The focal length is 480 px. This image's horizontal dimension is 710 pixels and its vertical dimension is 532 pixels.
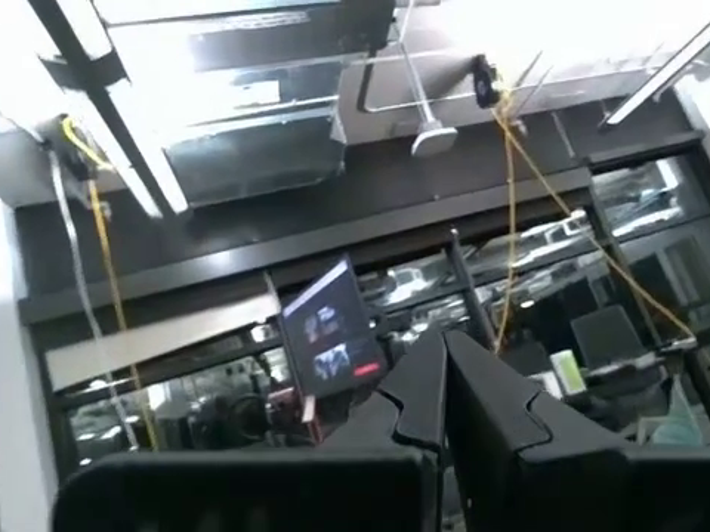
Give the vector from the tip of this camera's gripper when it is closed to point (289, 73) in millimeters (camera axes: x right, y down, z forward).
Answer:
(-454, -1315, 3160)

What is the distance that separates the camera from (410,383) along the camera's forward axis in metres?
0.076

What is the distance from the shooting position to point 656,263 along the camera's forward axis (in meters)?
4.480

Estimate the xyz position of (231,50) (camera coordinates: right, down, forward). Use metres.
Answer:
(-0.746, -1.317, 3.008)

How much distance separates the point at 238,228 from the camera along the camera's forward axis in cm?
423.1

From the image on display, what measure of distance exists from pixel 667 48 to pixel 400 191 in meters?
3.009

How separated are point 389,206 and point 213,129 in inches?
65.49

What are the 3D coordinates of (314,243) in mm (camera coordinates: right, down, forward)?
(-341, -200, 4239)

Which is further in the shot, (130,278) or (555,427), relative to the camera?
(130,278)

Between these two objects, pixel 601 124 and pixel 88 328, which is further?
pixel 601 124

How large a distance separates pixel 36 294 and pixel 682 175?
6.194 meters

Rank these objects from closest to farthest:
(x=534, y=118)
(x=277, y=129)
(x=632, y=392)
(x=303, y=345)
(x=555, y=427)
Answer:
(x=555, y=427) → (x=303, y=345) → (x=632, y=392) → (x=277, y=129) → (x=534, y=118)

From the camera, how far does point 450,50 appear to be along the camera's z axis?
3795mm

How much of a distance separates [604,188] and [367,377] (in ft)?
14.321

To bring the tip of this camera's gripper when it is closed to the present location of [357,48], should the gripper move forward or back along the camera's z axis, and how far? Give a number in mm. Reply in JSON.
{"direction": "forward", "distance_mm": 3122}

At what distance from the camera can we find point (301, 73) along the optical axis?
129.61 inches

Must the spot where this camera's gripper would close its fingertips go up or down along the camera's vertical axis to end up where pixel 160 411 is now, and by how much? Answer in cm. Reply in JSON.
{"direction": "down", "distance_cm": 111.4}

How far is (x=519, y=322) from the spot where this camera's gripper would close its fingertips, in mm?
4398

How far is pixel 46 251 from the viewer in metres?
4.035

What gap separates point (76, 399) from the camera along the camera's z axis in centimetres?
376.2

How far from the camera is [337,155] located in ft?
13.678

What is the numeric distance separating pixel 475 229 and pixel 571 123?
1669 millimetres

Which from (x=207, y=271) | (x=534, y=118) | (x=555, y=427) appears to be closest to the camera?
(x=555, y=427)

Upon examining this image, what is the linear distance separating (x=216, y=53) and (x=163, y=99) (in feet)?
1.629

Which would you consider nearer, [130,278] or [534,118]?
[130,278]

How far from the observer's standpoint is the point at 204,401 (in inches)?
154.94

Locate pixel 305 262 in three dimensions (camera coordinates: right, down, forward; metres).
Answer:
(-0.420, -0.032, 4.268)
